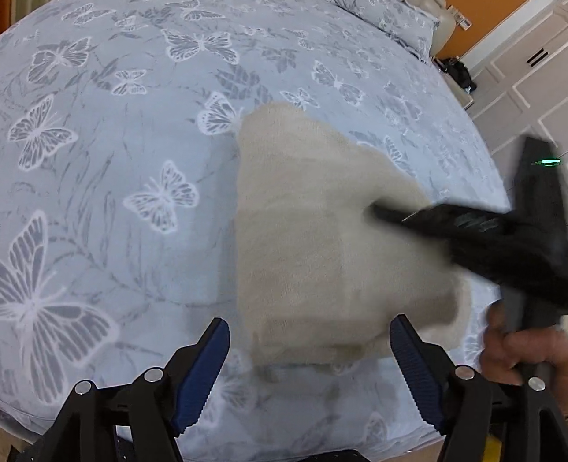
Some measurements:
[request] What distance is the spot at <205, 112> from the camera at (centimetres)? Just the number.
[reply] 30.8
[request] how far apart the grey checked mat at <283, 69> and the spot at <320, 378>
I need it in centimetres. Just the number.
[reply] not in frame
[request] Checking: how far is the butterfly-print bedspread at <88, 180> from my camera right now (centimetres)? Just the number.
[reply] 21.1
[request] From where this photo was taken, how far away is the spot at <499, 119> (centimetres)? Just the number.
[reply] 144.0
